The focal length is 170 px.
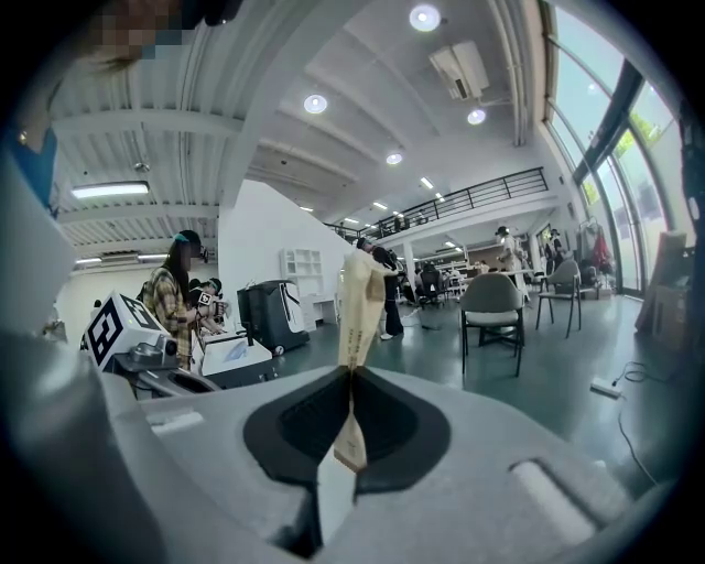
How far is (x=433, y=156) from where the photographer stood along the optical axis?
16.530 feet

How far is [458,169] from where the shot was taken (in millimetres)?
4601

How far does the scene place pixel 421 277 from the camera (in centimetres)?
419.5

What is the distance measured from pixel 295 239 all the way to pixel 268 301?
222.0 centimetres

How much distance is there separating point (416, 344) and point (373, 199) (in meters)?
6.868

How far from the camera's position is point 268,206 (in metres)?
3.410

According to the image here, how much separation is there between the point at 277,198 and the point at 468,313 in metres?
4.429

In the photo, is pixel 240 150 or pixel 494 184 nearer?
pixel 240 150

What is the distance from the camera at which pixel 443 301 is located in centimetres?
472.3

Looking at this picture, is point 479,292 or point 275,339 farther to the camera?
point 275,339

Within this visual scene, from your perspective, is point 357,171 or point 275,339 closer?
point 275,339

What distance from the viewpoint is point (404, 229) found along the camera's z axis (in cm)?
642.8

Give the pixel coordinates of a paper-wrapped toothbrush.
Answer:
(358, 304)

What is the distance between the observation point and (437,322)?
280.3 centimetres

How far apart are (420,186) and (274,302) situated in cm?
797.5

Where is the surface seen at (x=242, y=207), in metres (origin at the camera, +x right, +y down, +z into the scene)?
(-2.341, -1.579, 2.906)

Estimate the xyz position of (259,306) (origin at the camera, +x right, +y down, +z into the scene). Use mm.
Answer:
(-1336, 331, 2122)

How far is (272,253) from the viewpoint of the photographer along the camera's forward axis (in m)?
3.400
